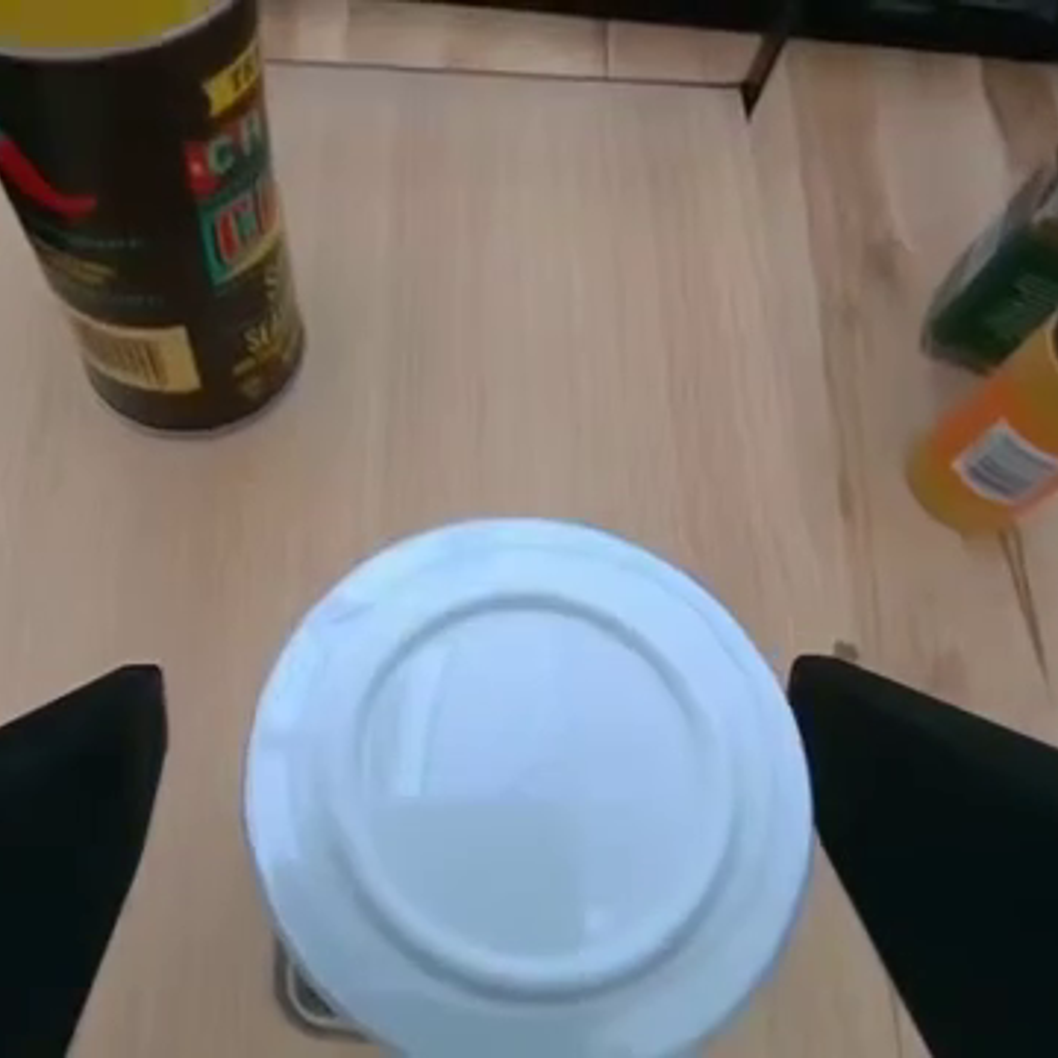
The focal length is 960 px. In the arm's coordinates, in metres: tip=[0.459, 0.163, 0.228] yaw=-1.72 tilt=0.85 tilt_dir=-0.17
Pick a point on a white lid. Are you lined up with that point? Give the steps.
White lid: pixel (530, 780)
Spot straight below the gripper: (492, 705)
Offset right in the picture: about -0.002 m
Offset up in the picture: about -0.016 m
Picture right, in the arm's axes = (cos(yaw), sin(yaw)) = (cos(-1.72), sin(-1.72)) = (-0.149, -0.989)
Picture up, in the arm's axes = (-sin(yaw), cos(yaw)) = (0.989, -0.149)
Move = offset right * picture right + offset up * picture up = -0.002 * (-0.149, -0.989) + (-0.016) * (0.989, -0.149) = (-0.016, 0.004) m
Target = tip + move = (0.459, 0.163) + (-0.016, 0.004) = (0.443, 0.167) m
Length of the move = sqrt((-0.016)^2 + 0.004^2) = 0.016 m
Lined up (within 0.02 m)? 0.016 < 0.02, so yes
